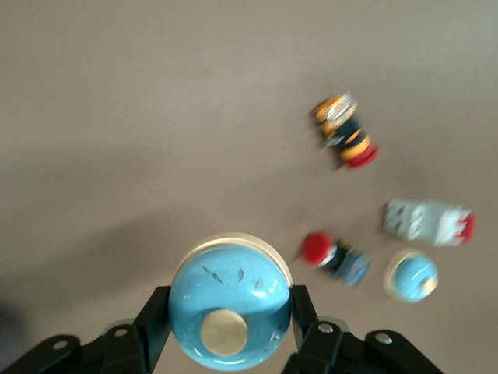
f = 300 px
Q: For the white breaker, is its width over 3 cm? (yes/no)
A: yes
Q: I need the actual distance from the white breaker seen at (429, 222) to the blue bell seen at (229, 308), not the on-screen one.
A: 30.8 cm
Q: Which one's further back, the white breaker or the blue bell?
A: the white breaker
